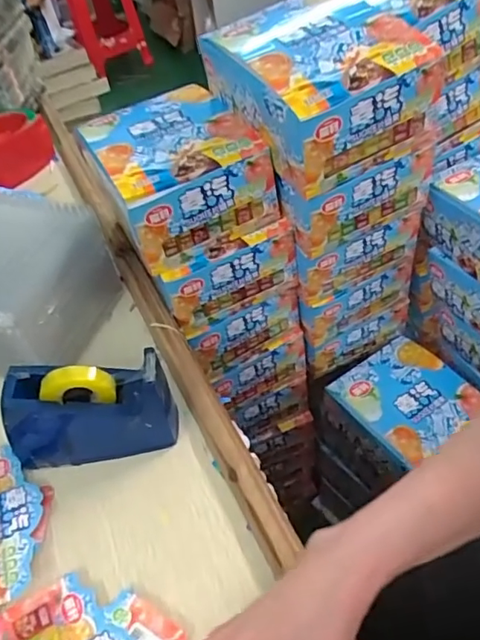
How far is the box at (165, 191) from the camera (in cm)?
58.5
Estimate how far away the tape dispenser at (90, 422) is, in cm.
45.9
